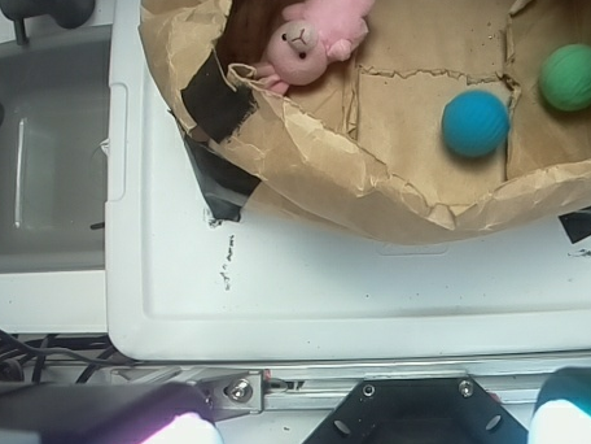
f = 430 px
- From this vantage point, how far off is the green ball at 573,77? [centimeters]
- Approx. 25.6 centimeters.
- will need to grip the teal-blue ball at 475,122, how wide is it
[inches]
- Approx. 1.6 inches.
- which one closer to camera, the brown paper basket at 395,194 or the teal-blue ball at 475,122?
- The brown paper basket.
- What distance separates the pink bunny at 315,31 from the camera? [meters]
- Approx. 0.259 meters.
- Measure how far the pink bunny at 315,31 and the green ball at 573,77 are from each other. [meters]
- Approx. 0.162 meters.
